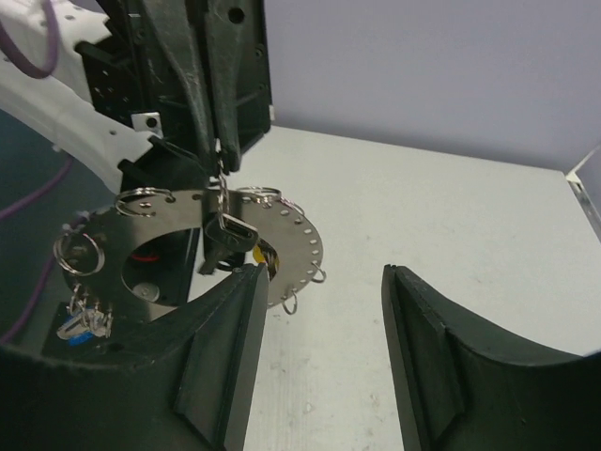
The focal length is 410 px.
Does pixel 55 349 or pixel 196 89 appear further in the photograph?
pixel 55 349

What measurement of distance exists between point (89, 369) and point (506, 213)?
76.8 cm

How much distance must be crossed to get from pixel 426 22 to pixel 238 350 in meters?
0.62

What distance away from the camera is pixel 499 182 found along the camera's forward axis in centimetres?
75.5

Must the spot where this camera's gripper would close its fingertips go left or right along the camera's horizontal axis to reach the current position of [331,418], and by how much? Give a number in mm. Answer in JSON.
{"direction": "right", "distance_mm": 25}

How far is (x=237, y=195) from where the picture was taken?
17.9 cm

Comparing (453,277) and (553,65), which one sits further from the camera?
(553,65)

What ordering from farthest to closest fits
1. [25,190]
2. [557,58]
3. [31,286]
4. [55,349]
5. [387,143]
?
1. [387,143]
2. [557,58]
3. [25,190]
4. [31,286]
5. [55,349]

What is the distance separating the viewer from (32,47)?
349 millimetres

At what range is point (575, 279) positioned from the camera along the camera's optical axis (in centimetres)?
63.7

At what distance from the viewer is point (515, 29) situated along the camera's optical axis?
595 millimetres

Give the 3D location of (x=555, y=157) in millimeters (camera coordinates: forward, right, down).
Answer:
(801, 529, -141)

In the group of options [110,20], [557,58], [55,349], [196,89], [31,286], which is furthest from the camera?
[557,58]

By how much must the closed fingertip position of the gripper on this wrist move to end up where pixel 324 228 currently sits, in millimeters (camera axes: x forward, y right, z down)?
(460, 28, -13)

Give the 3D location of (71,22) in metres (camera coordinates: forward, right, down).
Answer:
(0.341, -0.184, -0.164)

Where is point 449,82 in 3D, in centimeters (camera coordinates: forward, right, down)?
(67.1, 25.3, -24.3)

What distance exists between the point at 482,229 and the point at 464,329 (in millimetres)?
646

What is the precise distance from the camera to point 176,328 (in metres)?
0.09

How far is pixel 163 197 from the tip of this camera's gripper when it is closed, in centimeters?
8.0

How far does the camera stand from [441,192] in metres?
0.71

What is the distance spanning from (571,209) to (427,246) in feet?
1.17

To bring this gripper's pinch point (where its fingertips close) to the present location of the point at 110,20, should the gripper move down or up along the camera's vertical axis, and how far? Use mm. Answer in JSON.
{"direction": "up", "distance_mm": 165}

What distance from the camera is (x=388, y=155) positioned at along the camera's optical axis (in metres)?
0.74

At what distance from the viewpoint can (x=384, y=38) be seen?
0.61 meters

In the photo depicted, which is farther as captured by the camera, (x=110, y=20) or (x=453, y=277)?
(x=453, y=277)

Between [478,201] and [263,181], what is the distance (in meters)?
0.38

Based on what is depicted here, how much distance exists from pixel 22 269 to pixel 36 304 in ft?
0.17
